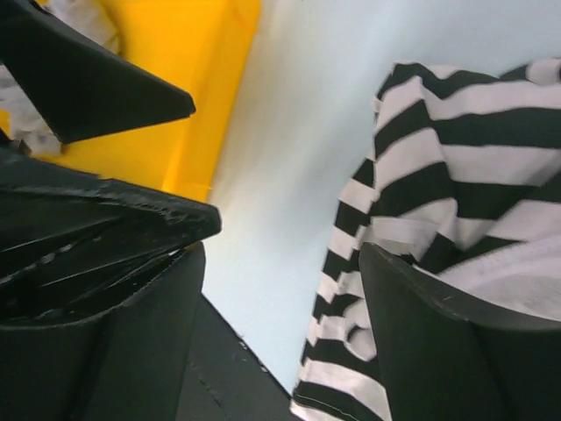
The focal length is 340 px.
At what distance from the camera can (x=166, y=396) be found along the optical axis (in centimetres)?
10.5

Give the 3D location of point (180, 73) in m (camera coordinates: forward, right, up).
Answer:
(0.363, -0.111, 0.148)

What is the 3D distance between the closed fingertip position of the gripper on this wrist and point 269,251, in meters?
0.15

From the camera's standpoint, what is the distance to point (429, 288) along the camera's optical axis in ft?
0.31

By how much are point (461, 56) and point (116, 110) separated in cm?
22.9

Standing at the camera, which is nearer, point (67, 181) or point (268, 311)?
point (67, 181)

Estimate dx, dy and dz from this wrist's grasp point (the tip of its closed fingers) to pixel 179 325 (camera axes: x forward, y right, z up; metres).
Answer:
(-0.031, -0.035, -0.022)

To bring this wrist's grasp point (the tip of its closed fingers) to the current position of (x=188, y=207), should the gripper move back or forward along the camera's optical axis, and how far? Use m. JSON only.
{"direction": "back", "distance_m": 0.024}

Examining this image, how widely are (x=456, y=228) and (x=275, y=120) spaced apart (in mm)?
188

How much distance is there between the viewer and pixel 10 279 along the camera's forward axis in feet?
0.36

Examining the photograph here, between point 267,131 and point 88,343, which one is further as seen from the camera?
point 267,131

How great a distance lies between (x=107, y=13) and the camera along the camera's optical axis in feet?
1.33

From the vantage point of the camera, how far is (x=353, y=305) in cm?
24.4

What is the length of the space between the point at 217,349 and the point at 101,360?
271 millimetres

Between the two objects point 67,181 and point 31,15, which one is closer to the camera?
point 67,181

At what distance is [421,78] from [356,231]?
10.8cm

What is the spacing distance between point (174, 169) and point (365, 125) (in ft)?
0.50

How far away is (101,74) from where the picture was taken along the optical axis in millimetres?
170

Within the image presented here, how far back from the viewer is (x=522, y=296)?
0.528 feet

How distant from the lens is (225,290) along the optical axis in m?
0.32

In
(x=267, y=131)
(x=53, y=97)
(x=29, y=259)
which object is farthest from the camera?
(x=267, y=131)

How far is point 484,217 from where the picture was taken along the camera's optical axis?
0.17 meters

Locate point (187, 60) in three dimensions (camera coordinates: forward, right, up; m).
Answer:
(0.359, -0.102, 0.161)

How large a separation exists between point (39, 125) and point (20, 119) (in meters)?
0.02

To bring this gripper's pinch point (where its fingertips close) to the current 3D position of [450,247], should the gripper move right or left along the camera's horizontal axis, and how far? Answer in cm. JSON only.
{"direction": "right", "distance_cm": 8.3}

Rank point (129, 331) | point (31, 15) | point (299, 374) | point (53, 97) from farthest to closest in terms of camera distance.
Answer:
point (299, 374), point (53, 97), point (31, 15), point (129, 331)

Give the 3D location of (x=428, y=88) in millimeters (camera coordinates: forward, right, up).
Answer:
(198, 84, 72)
